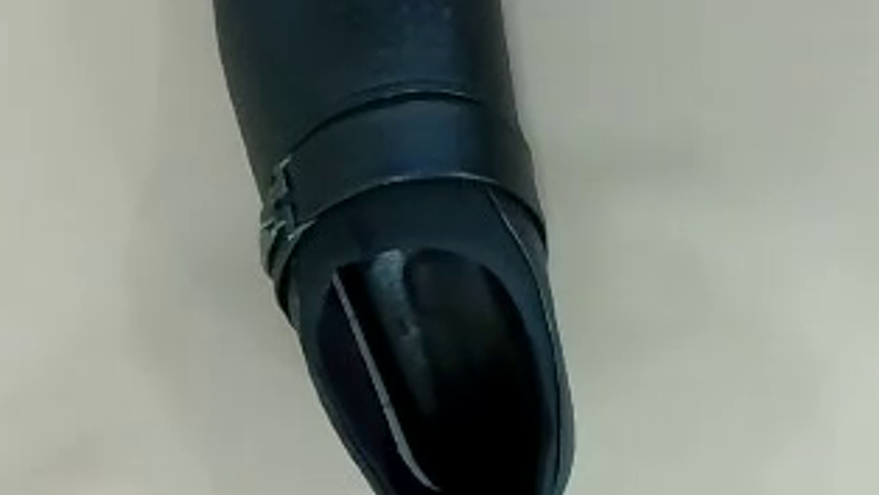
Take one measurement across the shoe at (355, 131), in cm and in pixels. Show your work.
True size ≈ 7.8 cm
Opposite edges: (246, 153), (512, 100)
Apparent size = √((512 - 246)² + (153 - 100)²) = 271 px
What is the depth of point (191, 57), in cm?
32.7
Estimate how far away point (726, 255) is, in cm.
35.4
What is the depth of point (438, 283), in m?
0.264
